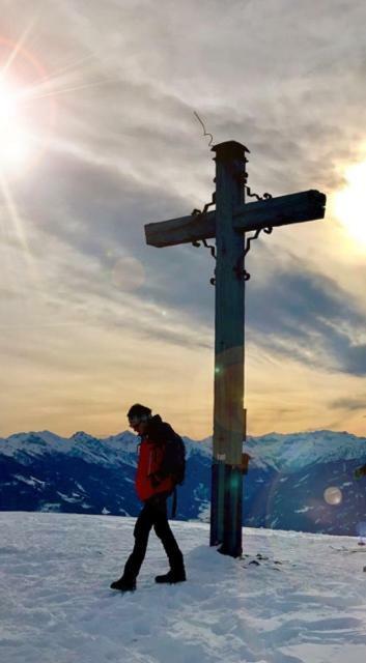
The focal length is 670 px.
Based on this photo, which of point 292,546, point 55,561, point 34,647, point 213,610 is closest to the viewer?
point 34,647

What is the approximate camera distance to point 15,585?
8203mm

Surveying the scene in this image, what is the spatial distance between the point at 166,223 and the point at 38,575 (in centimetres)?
636

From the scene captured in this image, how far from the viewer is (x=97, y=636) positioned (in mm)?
6020

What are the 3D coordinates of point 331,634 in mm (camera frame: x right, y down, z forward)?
(1357, 2776, 6176)

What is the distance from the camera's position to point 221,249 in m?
11.1

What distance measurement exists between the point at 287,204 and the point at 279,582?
5667 mm

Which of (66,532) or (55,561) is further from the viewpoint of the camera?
(66,532)

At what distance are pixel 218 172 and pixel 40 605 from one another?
7.27 metres

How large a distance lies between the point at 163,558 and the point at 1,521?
6217mm

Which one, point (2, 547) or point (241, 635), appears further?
point (2, 547)

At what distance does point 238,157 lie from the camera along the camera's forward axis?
11.2 meters

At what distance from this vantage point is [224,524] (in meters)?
10.3

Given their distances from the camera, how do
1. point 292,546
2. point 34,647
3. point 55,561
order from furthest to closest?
point 292,546
point 55,561
point 34,647

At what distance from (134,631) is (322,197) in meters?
7.16

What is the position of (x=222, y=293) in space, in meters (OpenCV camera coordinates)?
(0.64, -0.61, 10.92)

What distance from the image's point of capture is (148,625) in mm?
6395

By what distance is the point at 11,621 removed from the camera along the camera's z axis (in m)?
6.57

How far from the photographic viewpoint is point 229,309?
1084 centimetres

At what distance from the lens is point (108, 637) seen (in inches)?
236

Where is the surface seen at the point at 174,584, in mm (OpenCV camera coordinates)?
(-100, 3047, 8109)

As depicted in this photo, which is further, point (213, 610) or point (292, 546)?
point (292, 546)

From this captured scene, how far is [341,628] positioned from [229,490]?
4099 mm
